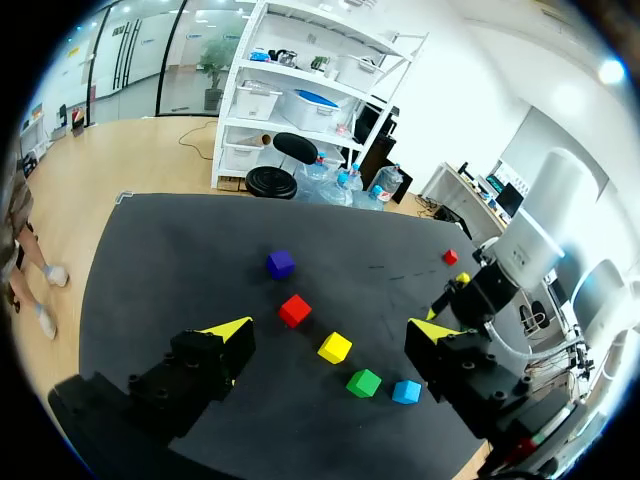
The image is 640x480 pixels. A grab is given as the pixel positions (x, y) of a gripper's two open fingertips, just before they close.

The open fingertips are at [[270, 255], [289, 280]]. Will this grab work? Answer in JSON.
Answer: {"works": true}

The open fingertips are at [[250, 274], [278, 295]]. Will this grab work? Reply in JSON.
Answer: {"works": false, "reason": "misses"}

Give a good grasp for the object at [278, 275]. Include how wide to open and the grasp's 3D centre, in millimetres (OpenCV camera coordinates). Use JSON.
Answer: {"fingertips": [[273, 250], [290, 286]], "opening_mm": 69, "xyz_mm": [-76, 36, 324]}

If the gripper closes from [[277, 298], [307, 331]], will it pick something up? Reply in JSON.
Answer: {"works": true}

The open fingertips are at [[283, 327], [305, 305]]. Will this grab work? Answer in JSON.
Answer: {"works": true}

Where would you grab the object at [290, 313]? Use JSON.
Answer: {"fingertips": [[279, 301], [306, 327]]}

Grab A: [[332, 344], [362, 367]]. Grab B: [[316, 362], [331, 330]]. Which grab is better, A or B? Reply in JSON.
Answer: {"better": "B", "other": "finger_hits_object"}

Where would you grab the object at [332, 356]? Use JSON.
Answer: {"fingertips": [[315, 339], [346, 359]]}

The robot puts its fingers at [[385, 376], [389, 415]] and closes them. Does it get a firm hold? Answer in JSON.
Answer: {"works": false, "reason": "slips"}

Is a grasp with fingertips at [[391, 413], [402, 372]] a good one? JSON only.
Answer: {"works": true}

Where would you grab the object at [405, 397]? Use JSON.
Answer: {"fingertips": [[400, 375], [405, 411]]}

